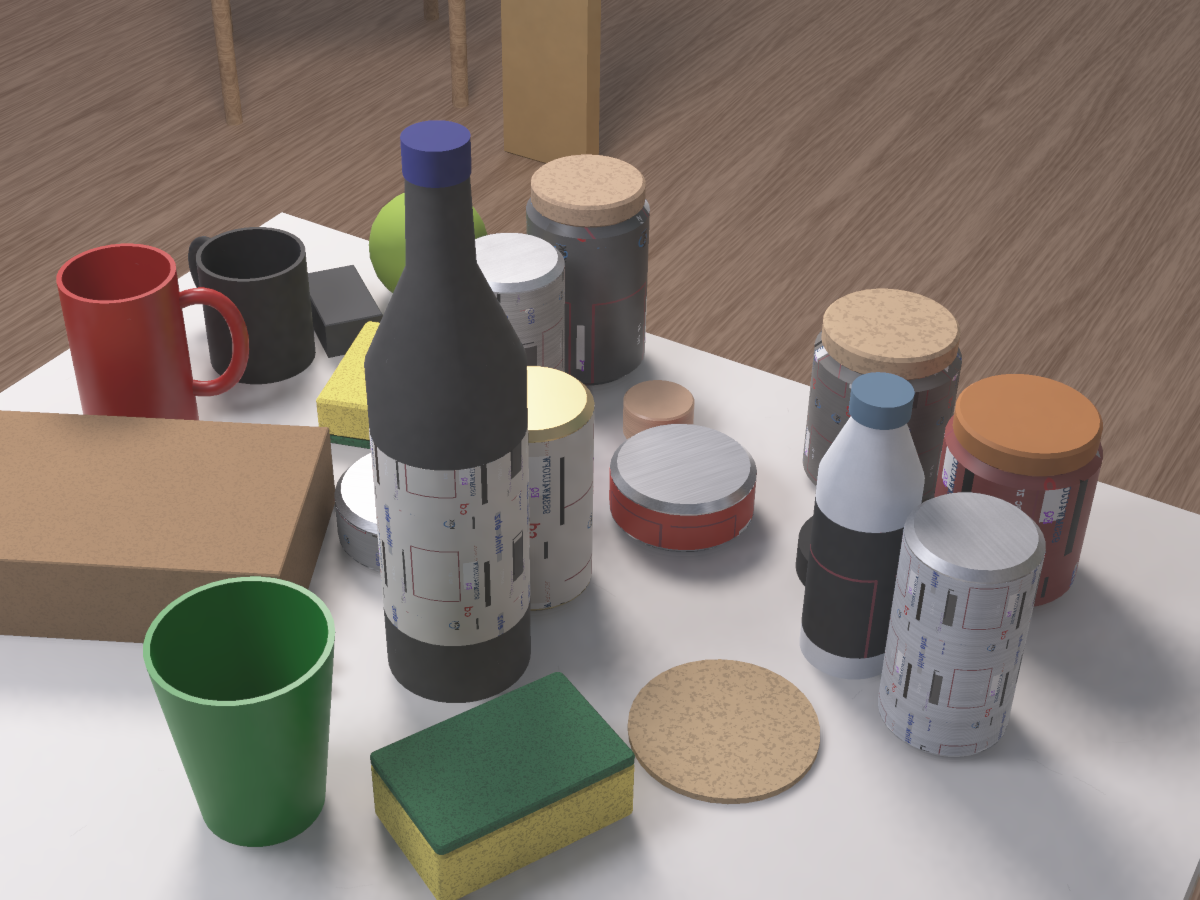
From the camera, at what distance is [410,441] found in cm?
79.2

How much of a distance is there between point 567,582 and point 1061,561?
267 millimetres

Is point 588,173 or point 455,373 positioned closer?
point 455,373

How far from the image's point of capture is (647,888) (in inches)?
31.25

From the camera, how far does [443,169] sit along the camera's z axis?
733 mm

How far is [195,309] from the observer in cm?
118.9

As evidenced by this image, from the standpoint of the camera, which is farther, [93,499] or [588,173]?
[588,173]

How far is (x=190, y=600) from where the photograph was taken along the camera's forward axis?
2.606 feet

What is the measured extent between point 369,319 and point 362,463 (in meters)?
0.173

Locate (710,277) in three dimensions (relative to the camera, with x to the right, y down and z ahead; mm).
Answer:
(160, -249, 2498)

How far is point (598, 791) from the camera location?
80.2 cm

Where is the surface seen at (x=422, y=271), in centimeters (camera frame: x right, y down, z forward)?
(-7.8, -7.9, 76.3)

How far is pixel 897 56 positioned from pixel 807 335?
3.190 feet

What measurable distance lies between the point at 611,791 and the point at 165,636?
0.217 m

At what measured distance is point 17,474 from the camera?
94.9 centimetres

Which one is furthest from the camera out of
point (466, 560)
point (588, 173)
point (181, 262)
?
point (181, 262)

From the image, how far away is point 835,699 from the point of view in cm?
89.4
